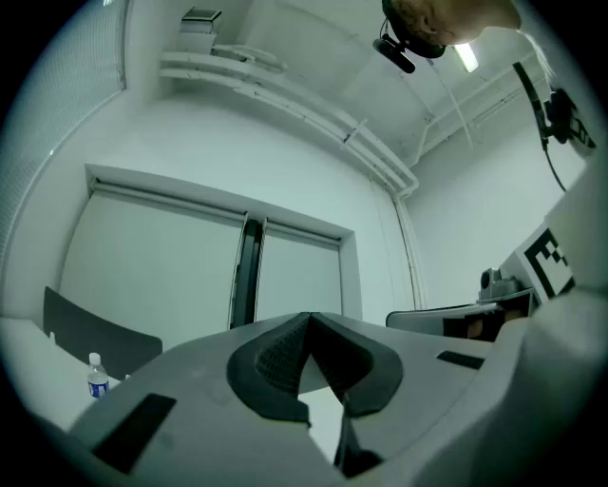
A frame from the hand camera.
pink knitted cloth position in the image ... Not visible
